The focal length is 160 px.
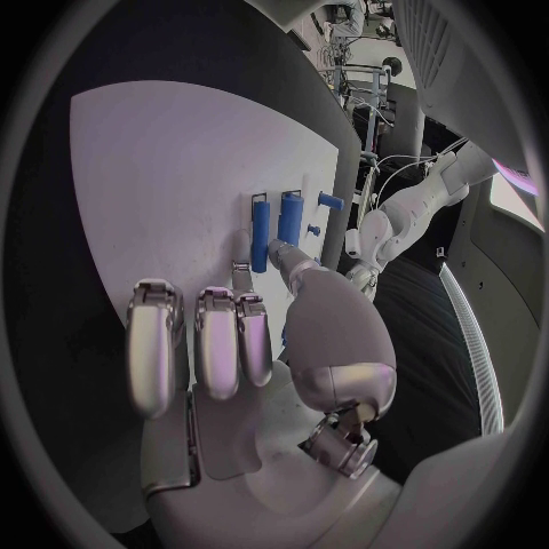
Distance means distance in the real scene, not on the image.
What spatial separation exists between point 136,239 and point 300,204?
0.455 feet

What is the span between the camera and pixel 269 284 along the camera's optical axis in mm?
210

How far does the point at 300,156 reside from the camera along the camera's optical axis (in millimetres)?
174

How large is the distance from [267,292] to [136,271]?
15.9 centimetres

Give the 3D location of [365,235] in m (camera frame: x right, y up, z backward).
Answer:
(0.227, 0.075, -0.324)

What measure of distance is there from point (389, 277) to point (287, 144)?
2.00 metres

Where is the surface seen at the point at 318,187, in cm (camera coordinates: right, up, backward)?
(8.2, 12.0, -24.0)

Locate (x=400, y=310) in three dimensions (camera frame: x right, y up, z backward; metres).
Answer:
(1.251, -0.281, -1.150)

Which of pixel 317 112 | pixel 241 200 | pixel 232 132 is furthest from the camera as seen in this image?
pixel 317 112

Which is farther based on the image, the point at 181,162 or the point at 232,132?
the point at 232,132

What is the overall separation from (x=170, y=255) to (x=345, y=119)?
431 mm

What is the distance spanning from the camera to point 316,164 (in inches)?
8.43

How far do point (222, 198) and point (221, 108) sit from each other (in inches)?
2.21

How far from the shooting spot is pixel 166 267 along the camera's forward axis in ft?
0.30

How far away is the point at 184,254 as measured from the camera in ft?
0.33

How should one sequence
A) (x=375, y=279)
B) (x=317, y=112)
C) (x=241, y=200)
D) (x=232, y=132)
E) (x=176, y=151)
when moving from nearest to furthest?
(x=176, y=151) → (x=232, y=132) → (x=241, y=200) → (x=317, y=112) → (x=375, y=279)

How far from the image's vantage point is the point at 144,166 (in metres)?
0.06

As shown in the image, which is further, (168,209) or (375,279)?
(375,279)

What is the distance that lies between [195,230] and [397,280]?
2139 mm

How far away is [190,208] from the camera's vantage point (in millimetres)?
93

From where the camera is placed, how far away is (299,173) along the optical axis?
183 mm

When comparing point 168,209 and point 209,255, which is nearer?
point 168,209

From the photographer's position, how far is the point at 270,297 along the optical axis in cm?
22.3
